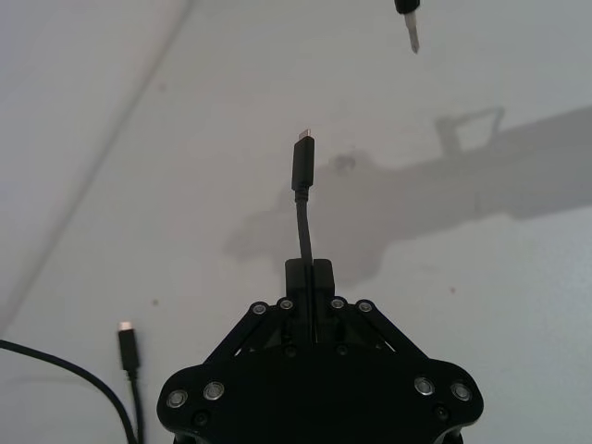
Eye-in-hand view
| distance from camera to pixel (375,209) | 232 millimetres |
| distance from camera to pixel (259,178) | 271 millimetres |
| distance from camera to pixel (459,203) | 221 millimetres |
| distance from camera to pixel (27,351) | 236 millimetres |
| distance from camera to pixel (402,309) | 194 millimetres |
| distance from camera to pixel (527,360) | 169 millimetres |
